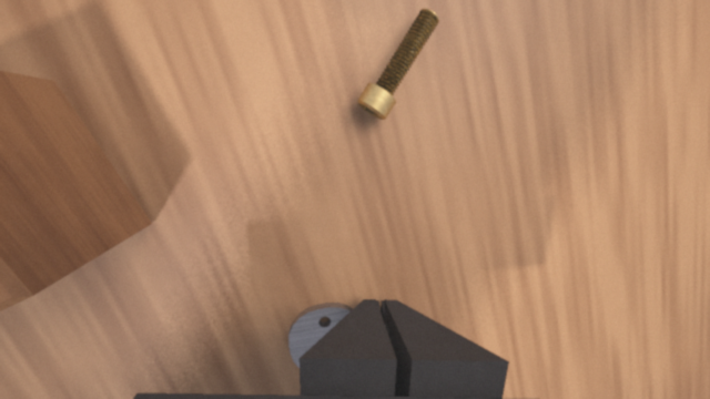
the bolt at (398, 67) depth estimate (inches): 3.2
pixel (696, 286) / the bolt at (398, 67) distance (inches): 5.9
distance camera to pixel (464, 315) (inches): 4.3
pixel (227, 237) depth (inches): 3.6
